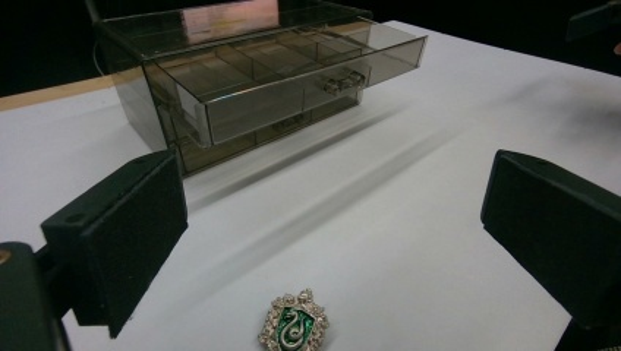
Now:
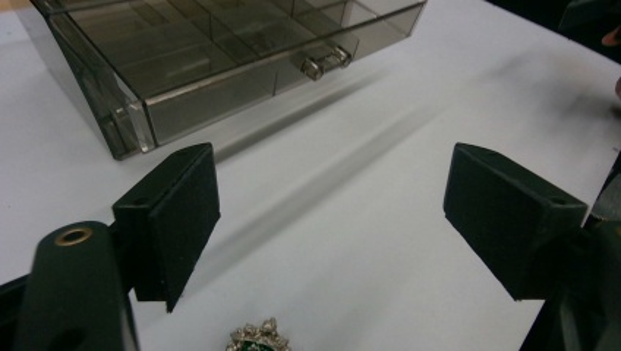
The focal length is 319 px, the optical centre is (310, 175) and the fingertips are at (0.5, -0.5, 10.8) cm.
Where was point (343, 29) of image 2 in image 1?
[356, 58]
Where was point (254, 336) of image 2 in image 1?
[293, 303]
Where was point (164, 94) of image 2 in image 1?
[220, 97]
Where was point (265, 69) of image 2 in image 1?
[295, 87]
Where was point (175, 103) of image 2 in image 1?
[227, 106]
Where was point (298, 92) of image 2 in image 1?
[326, 125]
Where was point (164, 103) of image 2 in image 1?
[220, 102]
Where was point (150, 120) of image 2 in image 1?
[208, 119]
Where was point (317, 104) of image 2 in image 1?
[343, 134]
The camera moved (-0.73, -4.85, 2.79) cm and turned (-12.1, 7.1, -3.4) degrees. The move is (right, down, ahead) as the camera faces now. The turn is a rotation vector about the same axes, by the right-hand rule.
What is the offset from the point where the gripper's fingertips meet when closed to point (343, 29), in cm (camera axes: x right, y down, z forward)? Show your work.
Same point in image 1: (356, 58)
Lens distortion: small
Corrected for the turn = (356, 58) rotated by (12.1, -7.1, 3.4) degrees = (328, -22)
Parallax in y = -22 − 29 = -51 px
Pixels from centre = -22 − 175 = -197 px
Depth = (focal length × move down − pixels from centre × move ahead) / parallax = (319 × (-4.85) − (-197) × 2.79) / (-51) = (-1547.15 − (-549.63)) / (-51) = -997.52 / (-51) = 19.6 cm
Right of the camera = (x − centre x) × depth / focal length = (343 − 310) × 19.6 / 319 = 2.0 cm
Down from the camera = (y − centre y) × depth / focal length = (29 − 175) × 19.6 / 319 = -9.0 cm
Offset = (right, down, depth) − fingertips = (2.0, -9.0, 19.6) − (0.5, -0.5, 10.8) = (1.5, -8.5, 8.8) cm
Between the fingers? no
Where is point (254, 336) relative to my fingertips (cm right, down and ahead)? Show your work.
Same point in image 1: (293, 303)
Lens distortion: small
Corrected for the turn = (293, 303) rotated by (12.1, -7.1, 3.4) degrees = (250, 229)
Parallax in y = 229 − 336 = -107 px
Pixels from centre = 229 − 175 = 54 px
Depth = (focal length × move down − pixels from centre × move ahead) / parallax = (319 × (-4.85) − 54 × 2.79) / (-107) = (-1547.15 − 150.66) / (-107) = -1697.81 / (-107) = 15.9 cm
Right of the camera = (x − centre x) × depth / focal length = (254 − 310) × 15.9 / 319 = -2.8 cm
Down from the camera = (y − centre y) × depth / focal length = (336 − 175) × 15.9 / 319 = 8.0 cm
Offset = (right, down, depth) − fingertips = (-2.8, 8.0, 15.9) − (0.5, -0.5, 10.8) = (-3.3, 8.5, 5.1) cm
Between the fingers? no
